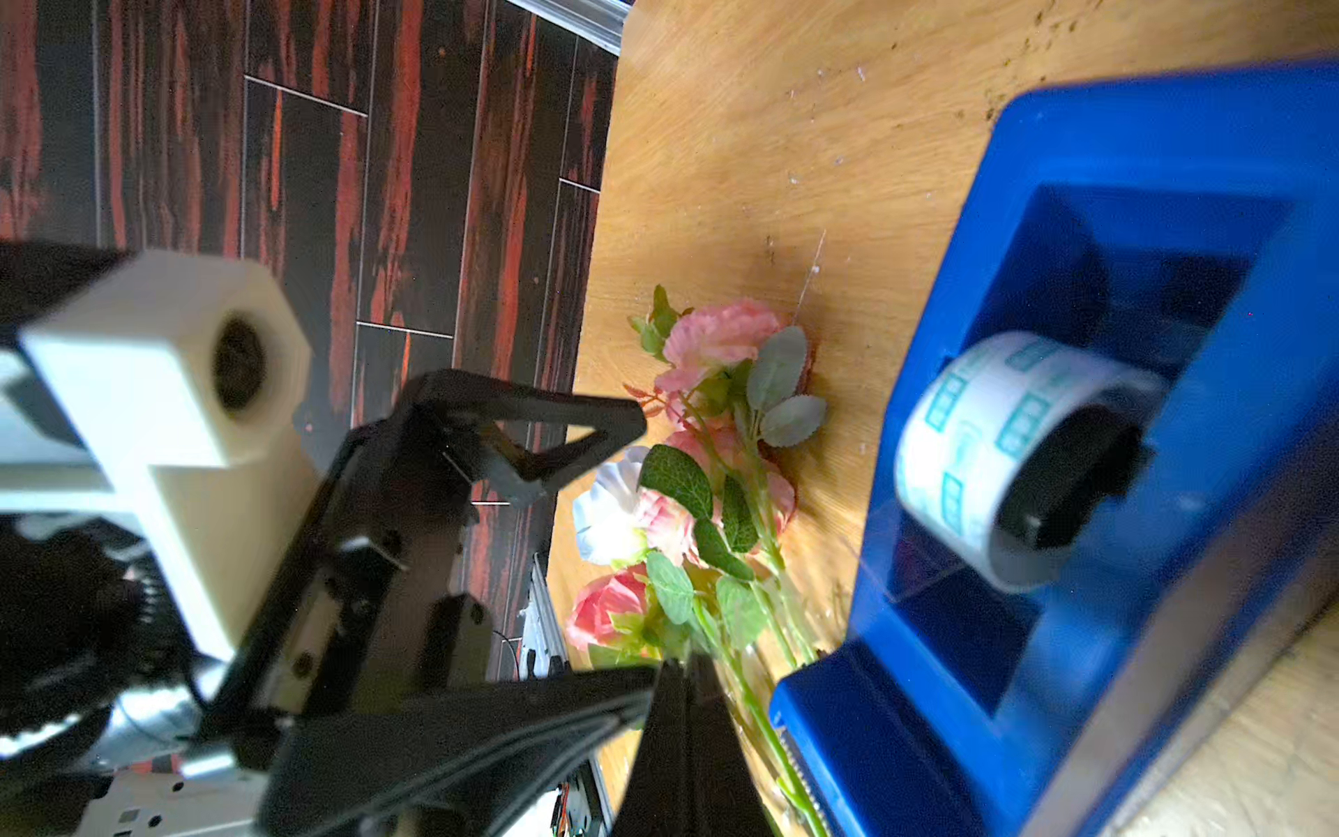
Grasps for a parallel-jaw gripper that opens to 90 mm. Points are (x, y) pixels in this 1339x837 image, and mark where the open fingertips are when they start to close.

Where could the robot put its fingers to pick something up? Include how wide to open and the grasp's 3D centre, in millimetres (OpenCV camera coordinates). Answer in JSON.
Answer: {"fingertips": [[894, 393], [1159, 587]], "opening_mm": 47, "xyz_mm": [53, 8, 77]}

